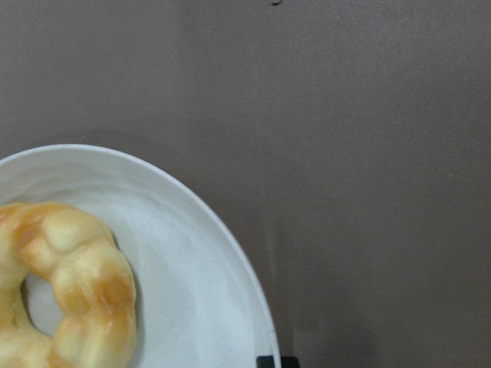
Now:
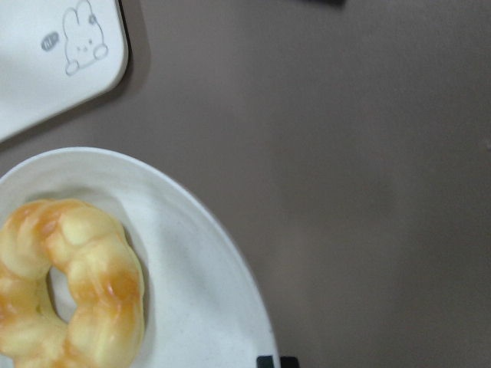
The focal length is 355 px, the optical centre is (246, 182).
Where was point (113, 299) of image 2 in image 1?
moved
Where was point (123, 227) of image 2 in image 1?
moved
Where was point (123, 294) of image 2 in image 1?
moved
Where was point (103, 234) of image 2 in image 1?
moved
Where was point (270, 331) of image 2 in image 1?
moved
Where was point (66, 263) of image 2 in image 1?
moved
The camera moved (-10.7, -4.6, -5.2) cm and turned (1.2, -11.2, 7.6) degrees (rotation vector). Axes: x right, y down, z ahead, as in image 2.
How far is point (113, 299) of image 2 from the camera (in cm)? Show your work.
In image 1: it moved, so can't triangulate
Depth by eye ≈ 16.2 cm
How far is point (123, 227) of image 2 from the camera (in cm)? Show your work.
In image 1: it moved, so can't triangulate
Depth by eye ≈ 17.8 cm
